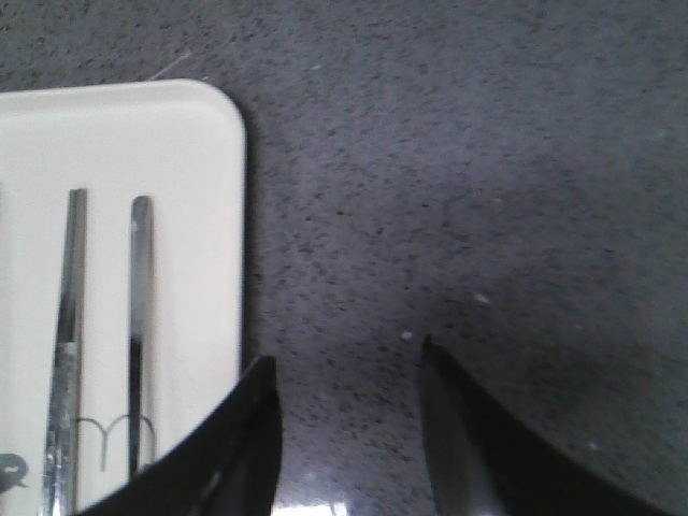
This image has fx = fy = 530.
Query: Give me the depth of point 544,253. Measure in centimetres. Just the number.
Result: 24.9
Query: how far is point 89,28 from point 603,370 in real life
Measure in centimetres. Just the number.
Result: 31.0
Query: Not the pixel distance, the real one: how far is point 559,349 from point 635,58? Measure in centimetres. Just the number.
Result: 15.5
Query: Hey, which is nearer the camera, point 559,349 or point 335,41?
Result: point 559,349
Query: Range to point 635,58? Measure in centimetres. Just the number.
Result: 27.2
Query: From where the camera is, is point 603,370 the more distant one compared to point 89,28? (yes/no)
Result: No
